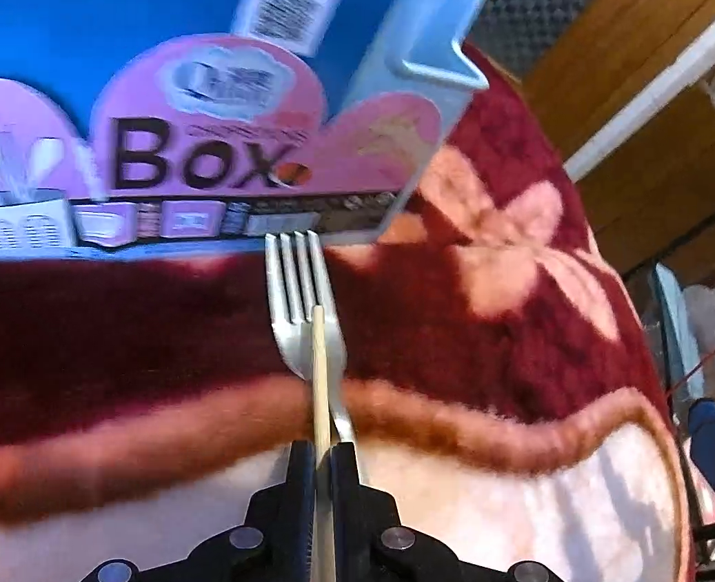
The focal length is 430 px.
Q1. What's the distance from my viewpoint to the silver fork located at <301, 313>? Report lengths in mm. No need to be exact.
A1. 147

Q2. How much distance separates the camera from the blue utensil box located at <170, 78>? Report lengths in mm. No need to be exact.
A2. 84

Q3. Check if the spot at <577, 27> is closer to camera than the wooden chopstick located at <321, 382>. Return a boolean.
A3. false

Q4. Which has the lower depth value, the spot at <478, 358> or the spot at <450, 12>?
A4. spot at <450, 12>

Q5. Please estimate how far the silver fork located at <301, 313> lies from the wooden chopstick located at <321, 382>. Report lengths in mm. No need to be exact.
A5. 27

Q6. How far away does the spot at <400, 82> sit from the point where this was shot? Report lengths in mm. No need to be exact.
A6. 114

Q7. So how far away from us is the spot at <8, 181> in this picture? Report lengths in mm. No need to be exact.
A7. 87

